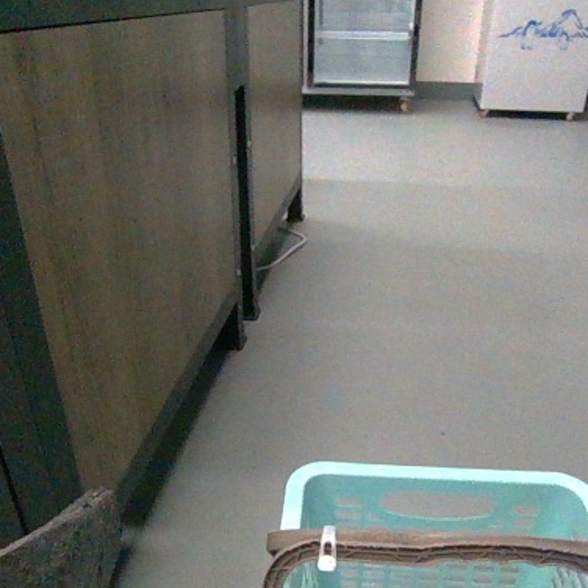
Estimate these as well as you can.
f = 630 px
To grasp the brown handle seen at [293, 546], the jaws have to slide left.
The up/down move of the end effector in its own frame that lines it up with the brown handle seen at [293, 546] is 8in down.
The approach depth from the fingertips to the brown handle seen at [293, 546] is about 8in.
